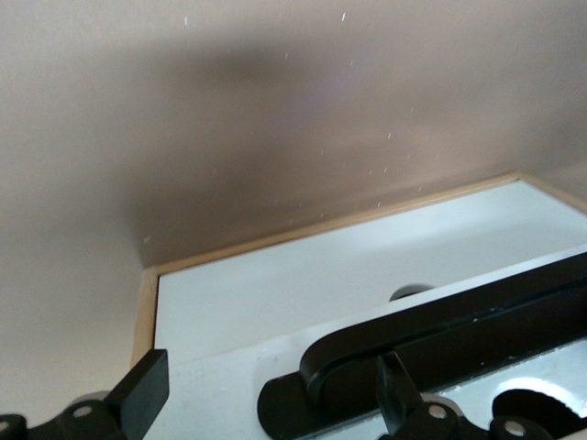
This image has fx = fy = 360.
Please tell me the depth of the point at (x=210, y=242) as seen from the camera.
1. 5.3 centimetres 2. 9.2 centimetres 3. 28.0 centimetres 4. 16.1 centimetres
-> 3
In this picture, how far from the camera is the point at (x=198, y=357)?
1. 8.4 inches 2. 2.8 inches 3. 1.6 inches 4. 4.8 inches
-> 1
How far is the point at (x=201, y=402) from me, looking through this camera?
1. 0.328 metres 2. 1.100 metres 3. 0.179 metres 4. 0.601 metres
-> 3
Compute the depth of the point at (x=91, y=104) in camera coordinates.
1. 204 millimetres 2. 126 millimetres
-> 1
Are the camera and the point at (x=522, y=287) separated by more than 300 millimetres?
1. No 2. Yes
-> 1
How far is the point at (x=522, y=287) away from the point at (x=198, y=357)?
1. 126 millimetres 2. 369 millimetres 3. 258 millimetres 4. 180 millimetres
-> 4
